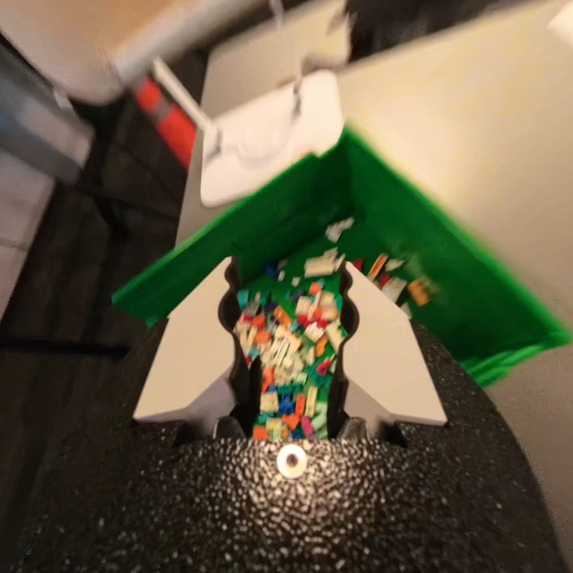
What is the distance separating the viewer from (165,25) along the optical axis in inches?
9.06

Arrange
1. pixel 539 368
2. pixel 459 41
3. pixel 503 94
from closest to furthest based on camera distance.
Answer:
pixel 539 368 < pixel 503 94 < pixel 459 41

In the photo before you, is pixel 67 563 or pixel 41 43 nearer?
pixel 67 563

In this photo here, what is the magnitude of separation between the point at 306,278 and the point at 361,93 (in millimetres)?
275

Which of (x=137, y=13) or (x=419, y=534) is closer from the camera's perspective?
(x=419, y=534)

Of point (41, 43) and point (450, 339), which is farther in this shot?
point (41, 43)

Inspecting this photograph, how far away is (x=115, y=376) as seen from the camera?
2.77 inches

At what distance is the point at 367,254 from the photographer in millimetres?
276

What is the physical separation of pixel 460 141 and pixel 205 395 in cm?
35.7

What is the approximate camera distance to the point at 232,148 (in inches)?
15.72

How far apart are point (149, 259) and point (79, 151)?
145.4cm

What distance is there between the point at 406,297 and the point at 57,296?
89.10 inches

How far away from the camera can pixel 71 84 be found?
0.268 meters

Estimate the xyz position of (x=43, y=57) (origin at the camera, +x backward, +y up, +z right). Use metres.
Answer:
(-0.251, 0.226, -0.241)

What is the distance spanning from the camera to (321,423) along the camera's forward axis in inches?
9.44

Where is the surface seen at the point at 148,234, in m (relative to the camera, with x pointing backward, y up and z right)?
(-1.599, 0.328, -0.880)

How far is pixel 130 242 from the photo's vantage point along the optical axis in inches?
64.43

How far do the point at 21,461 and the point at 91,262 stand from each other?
1186 millimetres

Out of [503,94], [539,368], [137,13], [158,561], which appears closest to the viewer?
[158,561]

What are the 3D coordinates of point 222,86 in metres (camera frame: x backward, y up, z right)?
(-0.465, 0.368, -0.118)

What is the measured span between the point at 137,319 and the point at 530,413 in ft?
5.272

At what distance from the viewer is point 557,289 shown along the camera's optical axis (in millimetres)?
211

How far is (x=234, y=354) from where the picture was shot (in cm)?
7.7
